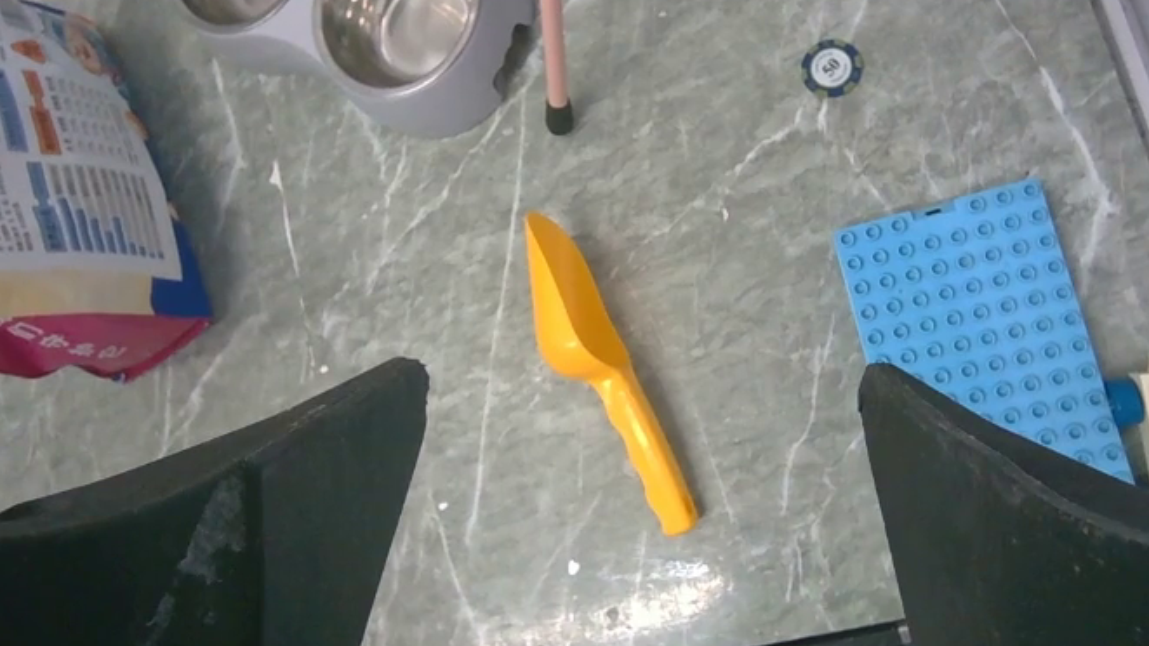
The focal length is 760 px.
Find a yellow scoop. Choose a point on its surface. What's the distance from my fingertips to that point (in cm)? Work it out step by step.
Where the fingertips would meet: pixel (637, 371), depth ≈ 14.9 cm
Yellow scoop: pixel (579, 341), depth ≈ 47.2 cm
Ahead = object depth - fingertip depth = 47.2 - 14.9 = 32.3 cm
Right of the fingertips ≈ -4.9 cm
Down from the fingertips ≈ 2.2 cm
Straight-line distance = sqrt(ahead^2 + right^2 + down^2) = sqrt(32.3^2 + (-4.9)^2 + 2.2^2) = 32.7 cm
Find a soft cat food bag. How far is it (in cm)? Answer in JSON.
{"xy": [56, 266], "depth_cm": 48.3}
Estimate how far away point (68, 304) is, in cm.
48.7
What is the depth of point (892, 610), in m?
0.470
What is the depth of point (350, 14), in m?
0.560
